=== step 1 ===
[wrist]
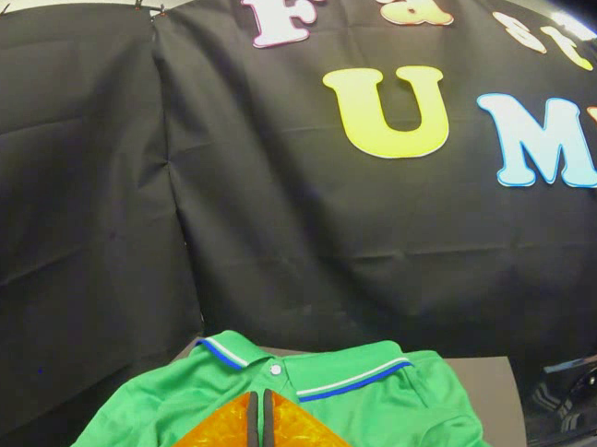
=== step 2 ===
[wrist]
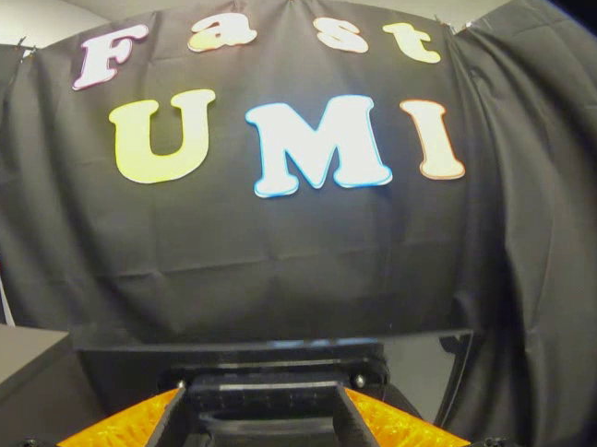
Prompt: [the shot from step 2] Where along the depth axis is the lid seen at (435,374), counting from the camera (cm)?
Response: 20.4

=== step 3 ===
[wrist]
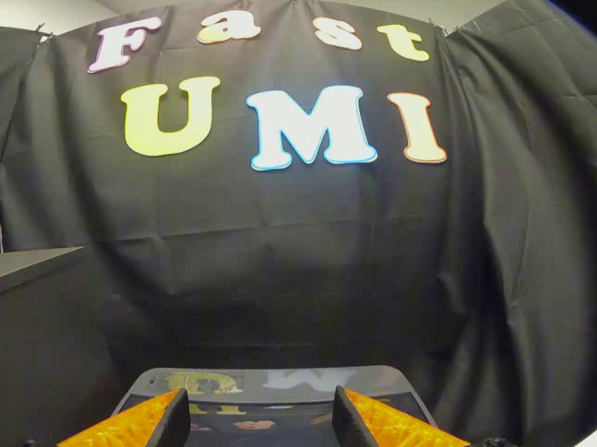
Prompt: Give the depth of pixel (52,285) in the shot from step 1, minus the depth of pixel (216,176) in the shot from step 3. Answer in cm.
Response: -36.0

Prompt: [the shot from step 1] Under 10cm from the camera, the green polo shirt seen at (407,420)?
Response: no

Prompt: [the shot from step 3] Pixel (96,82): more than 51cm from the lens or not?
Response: yes

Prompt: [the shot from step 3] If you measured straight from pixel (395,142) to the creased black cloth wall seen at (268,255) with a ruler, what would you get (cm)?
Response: 55.9

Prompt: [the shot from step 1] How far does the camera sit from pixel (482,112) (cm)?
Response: 66.0

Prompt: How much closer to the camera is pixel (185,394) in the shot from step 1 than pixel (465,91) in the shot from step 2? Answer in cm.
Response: 64.4

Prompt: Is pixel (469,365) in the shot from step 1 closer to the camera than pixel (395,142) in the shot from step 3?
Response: yes

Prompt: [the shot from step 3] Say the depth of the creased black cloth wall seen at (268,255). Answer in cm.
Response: 83.5

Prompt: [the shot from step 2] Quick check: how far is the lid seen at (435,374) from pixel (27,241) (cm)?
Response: 105.9

